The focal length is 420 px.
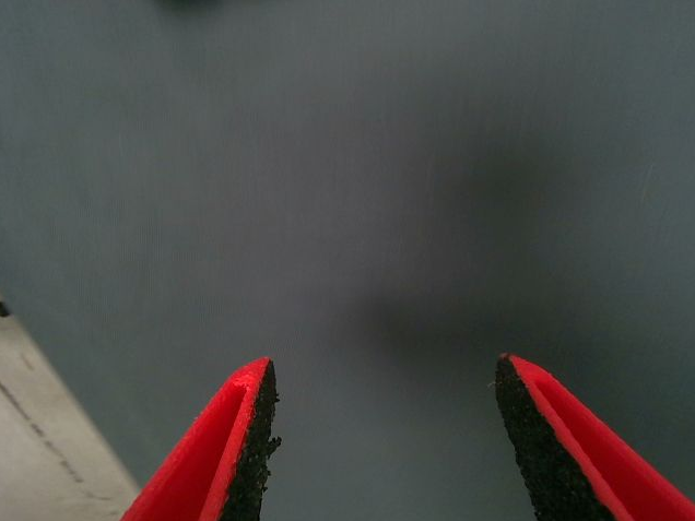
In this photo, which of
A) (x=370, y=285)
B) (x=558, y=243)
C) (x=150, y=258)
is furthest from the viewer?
(x=150, y=258)

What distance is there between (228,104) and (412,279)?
0.10 metres

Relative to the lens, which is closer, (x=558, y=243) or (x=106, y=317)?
(x=558, y=243)

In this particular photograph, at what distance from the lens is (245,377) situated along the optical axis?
0.08 meters

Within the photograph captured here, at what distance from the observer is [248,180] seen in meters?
0.17

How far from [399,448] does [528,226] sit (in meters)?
0.12

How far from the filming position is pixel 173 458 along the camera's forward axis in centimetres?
6.4

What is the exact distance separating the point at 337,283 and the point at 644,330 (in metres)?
0.11

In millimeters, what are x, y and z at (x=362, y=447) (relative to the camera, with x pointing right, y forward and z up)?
(7, 209, -94)

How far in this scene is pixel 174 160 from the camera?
0.17 metres

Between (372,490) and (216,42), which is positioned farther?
(372,490)

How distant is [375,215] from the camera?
160 mm

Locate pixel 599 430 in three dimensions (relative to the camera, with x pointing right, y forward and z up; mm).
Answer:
(42, 68, -28)

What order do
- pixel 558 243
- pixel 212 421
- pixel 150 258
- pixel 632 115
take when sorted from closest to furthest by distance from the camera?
1. pixel 212 421
2. pixel 632 115
3. pixel 558 243
4. pixel 150 258

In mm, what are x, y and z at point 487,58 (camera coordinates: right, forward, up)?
(43, 129, 62)

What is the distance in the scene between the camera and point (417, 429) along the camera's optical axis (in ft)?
0.64

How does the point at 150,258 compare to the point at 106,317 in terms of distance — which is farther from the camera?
the point at 106,317

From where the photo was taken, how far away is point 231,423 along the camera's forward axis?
0.245 feet

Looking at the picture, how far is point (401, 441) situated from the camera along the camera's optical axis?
200 millimetres

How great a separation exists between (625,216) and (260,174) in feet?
0.42

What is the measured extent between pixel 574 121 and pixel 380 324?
10.2 cm

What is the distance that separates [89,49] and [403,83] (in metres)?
0.13

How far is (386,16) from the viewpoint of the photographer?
5.21 inches
